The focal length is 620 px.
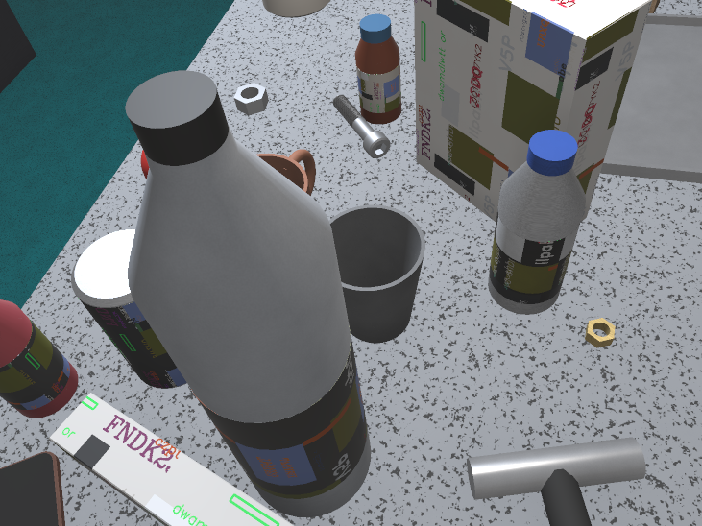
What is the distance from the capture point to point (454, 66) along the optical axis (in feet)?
1.610

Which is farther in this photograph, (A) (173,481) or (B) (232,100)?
(B) (232,100)

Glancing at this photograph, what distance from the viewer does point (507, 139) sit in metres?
0.486

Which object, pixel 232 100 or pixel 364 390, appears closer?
pixel 364 390

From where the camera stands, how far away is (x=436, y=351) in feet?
1.601

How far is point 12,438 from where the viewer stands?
0.477m

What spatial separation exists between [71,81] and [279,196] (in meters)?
2.447

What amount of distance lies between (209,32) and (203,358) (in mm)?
2476

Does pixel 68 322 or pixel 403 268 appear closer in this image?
pixel 403 268

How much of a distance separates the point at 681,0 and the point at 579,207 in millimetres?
500

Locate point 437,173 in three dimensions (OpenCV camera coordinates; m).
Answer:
(0.084, -0.087, 0.600)

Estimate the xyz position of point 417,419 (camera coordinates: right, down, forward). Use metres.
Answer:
(0.049, 0.115, 0.455)

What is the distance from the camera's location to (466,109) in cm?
50.9

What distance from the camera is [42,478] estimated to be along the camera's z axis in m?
0.446

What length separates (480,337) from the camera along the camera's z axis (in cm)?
49.2

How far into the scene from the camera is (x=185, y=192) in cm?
21.4

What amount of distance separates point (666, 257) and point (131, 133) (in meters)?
1.948

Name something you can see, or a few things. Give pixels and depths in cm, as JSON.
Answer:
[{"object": "nut", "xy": [251, 99], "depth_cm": 68.3}, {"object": "cup", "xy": [375, 262], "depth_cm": 50.7}, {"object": "bottle", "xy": [247, 299], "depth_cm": 23.2}, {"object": "box", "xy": [519, 74], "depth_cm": 43.7}]
